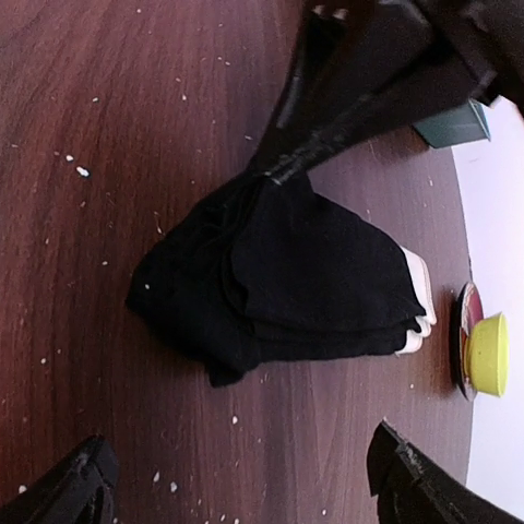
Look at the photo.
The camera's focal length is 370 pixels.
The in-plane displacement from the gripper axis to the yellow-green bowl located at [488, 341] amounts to 300 millimetres right and 151 millimetres down.
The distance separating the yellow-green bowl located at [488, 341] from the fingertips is 411 millimetres.
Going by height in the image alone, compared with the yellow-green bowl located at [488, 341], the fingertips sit lower.
